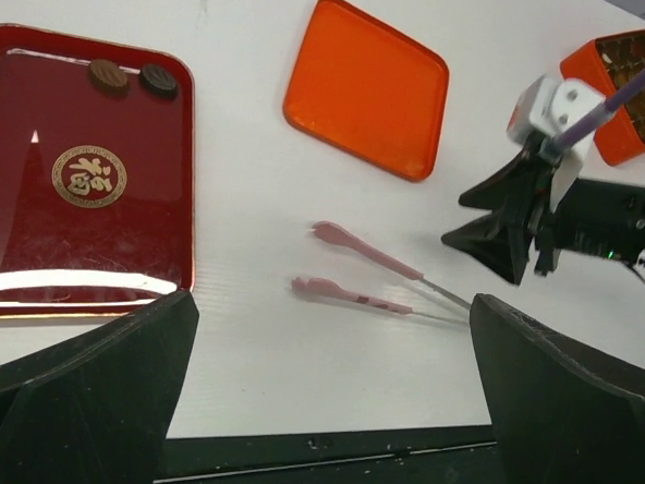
Question: Identify the one closer to the camera: the spot at pixel (x=17, y=13) or the spot at pixel (x=616, y=305).
A: the spot at pixel (x=616, y=305)
B: the spot at pixel (x=17, y=13)
Answer: B: the spot at pixel (x=17, y=13)

Question: For this image, is the spot at pixel (x=642, y=392) less than 2 inches away from the camera?
A: No
B: Yes
Answer: A: No

Question: Please tell me the depth of the spot at pixel (x=597, y=412) as seen from the camera.
A: 2.8 inches
B: 5.7 inches
C: 0.7 inches
D: 1.3 inches
Answer: A: 2.8 inches

Question: In terms of distance from the camera, by what margin does the spot at pixel (x=379, y=60) exceed the spot at pixel (x=394, y=476)?
A: 7.2 inches
B: 4.8 inches
C: 10.7 inches
D: 15.9 inches
Answer: B: 4.8 inches

Question: what depth is the spot at pixel (x=489, y=464) at
A: 18.9 inches
B: 10.4 inches
C: 34.2 inches
Answer: A: 18.9 inches

Question: Straight-line distance, the spot at pixel (x=597, y=412) to the spot at pixel (x=379, y=60)?
A: 14.0 inches
B: 21.6 inches
C: 9.1 inches
D: 5.9 inches
Answer: B: 21.6 inches

